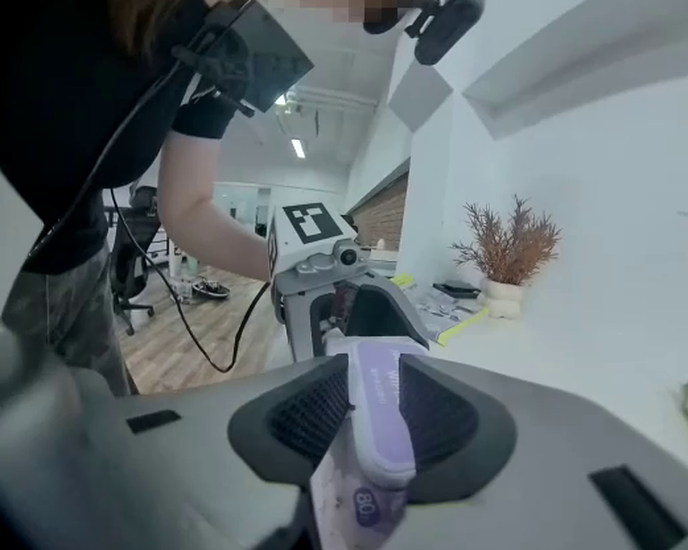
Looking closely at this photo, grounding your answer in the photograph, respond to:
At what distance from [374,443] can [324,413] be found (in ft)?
0.113

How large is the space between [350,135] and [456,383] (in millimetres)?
5061

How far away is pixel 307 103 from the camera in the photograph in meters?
2.770

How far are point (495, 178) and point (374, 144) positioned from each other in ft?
7.596

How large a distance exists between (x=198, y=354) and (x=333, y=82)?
394.8 cm

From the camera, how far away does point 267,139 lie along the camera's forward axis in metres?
4.445

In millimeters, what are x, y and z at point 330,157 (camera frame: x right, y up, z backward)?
(-400, 2966, -4631)

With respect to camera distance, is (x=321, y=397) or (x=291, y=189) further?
(x=291, y=189)

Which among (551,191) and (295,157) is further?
(295,157)

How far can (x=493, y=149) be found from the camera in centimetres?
53.5

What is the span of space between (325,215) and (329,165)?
5.232 metres

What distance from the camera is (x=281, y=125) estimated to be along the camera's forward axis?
3712mm

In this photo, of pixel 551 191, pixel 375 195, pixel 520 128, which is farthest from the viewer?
pixel 375 195

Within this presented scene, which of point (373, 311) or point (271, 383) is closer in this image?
point (271, 383)

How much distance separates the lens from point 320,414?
8.2 centimetres

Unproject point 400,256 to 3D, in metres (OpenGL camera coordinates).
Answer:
(0.290, 0.094, -0.991)

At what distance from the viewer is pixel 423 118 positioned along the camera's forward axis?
0.747m

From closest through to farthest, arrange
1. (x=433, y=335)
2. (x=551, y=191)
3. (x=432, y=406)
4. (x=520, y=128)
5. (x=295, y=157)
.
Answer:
(x=432, y=406), (x=433, y=335), (x=551, y=191), (x=520, y=128), (x=295, y=157)

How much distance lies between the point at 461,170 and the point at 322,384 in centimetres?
74.1

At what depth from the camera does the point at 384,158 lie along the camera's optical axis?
5.751ft

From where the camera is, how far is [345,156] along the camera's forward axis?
14.939 feet

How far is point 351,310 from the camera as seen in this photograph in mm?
221

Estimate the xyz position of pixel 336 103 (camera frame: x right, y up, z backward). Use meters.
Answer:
(-0.227, 2.893, -2.750)
